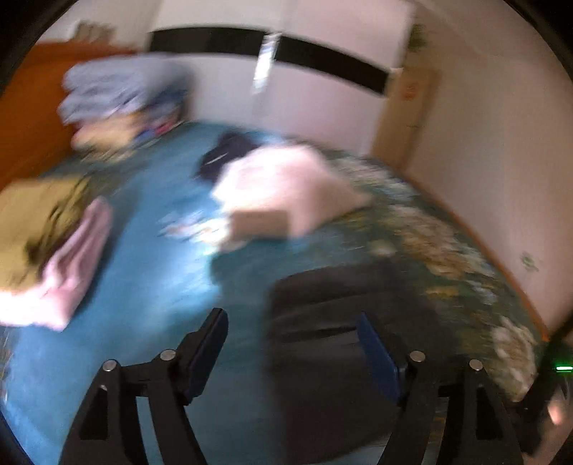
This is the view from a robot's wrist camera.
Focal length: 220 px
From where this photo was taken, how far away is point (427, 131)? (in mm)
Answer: 2176 millimeters.
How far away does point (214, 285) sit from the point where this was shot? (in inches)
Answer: 12.1 inches.
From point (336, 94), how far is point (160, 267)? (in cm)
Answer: 183.5 centimeters.
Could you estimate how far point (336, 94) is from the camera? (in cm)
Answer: 144.4 centimeters.
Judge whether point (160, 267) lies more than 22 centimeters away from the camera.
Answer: Yes.
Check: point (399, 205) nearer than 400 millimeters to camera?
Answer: No.
